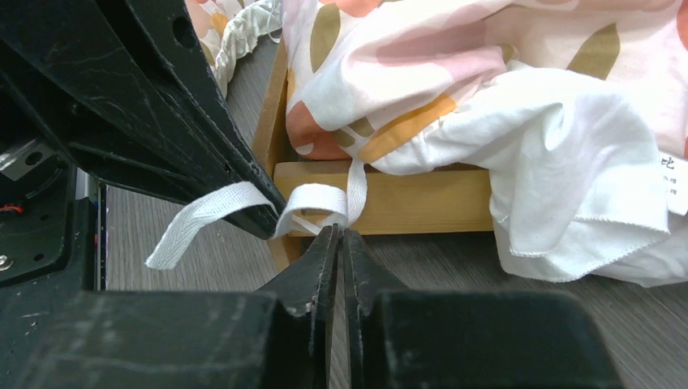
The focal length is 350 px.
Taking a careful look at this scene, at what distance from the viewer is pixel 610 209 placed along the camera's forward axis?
0.139m

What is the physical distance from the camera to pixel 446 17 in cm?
12.2

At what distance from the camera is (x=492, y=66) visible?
130mm

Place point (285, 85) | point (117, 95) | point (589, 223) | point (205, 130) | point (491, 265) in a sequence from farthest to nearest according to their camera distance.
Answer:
point (491, 265) → point (285, 85) → point (589, 223) → point (205, 130) → point (117, 95)

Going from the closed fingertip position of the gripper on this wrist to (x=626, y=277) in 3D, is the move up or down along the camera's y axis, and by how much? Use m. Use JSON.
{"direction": "down", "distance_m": 0.029}

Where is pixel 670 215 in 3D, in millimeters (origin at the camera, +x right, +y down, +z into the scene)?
(148, 9, 158)

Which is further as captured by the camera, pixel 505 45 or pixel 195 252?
pixel 195 252

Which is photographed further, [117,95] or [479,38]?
[479,38]

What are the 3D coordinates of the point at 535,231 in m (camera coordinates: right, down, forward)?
(0.071, 0.013, 0.131)

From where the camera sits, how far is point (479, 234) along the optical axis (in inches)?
10.42

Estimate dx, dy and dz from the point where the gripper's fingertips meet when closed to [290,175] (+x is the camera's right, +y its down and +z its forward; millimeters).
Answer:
(-24, -27, 21)

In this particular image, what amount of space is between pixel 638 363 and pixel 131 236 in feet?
1.155

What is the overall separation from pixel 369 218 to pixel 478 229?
64mm

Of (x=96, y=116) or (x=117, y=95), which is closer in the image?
(x=117, y=95)

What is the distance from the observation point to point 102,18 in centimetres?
8.9

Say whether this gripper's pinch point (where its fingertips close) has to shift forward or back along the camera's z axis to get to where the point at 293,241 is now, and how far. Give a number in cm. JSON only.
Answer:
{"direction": "forward", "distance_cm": 6.4}

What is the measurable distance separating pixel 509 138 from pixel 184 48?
0.116m

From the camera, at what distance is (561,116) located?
0.109 meters

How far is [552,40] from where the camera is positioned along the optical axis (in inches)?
5.67

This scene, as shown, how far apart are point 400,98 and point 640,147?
0.096 meters

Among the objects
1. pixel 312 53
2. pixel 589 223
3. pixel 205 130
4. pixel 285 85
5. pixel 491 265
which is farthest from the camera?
pixel 491 265

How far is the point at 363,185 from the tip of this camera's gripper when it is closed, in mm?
30

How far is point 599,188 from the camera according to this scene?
141 mm

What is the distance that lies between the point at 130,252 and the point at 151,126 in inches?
7.80

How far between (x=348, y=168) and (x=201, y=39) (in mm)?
285

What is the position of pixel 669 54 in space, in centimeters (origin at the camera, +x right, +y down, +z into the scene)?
(12.9, -5.6, 13.9)

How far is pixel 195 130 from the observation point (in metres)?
0.117
